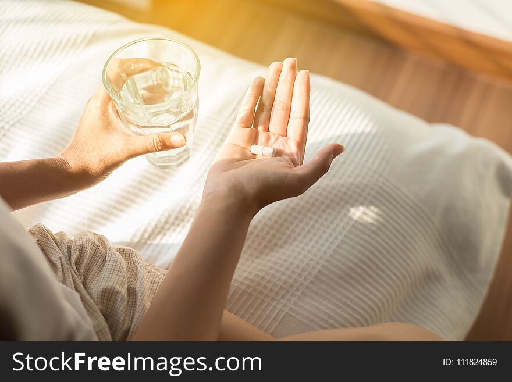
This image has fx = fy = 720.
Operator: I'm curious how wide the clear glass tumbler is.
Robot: 7.6cm.
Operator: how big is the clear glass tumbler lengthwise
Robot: 11.5cm.
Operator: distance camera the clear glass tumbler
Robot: 64.6cm.
